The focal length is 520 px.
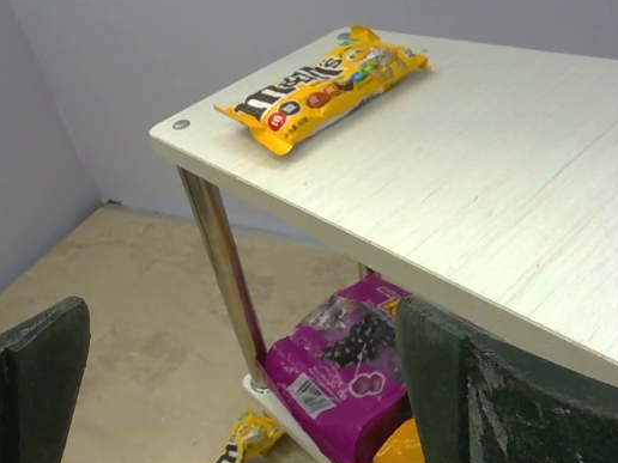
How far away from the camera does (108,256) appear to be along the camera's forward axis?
833 millimetres

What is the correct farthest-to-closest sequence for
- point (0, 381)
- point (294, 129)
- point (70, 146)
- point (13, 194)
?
point (70, 146) > point (13, 194) > point (294, 129) > point (0, 381)

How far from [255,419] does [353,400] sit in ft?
0.486

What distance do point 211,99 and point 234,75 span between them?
34.7 cm

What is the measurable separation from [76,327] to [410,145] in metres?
0.195

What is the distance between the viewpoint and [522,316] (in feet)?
0.587

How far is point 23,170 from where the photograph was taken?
0.853 m

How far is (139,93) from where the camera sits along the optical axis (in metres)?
0.790

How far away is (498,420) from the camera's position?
0.093 meters

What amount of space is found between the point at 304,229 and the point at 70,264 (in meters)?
0.708

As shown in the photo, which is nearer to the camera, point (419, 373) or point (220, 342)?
point (419, 373)

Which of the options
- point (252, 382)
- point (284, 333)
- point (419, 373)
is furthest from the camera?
point (284, 333)

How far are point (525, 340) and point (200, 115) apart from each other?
0.825ft

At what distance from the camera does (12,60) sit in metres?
0.807

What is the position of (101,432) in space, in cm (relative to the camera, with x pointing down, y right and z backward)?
(23.2, -24.0, -56.6)

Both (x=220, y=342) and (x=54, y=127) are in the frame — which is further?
(x=54, y=127)

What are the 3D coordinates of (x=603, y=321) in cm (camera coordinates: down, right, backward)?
(2.8, 9.1, -17.2)

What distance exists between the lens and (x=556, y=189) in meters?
0.227

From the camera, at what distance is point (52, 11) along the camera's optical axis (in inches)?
30.06

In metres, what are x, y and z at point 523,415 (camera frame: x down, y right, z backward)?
(0.029, 0.034, -0.085)

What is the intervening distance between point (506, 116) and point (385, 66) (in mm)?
78

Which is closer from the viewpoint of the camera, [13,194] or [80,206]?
[13,194]

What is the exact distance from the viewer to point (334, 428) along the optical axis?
403mm
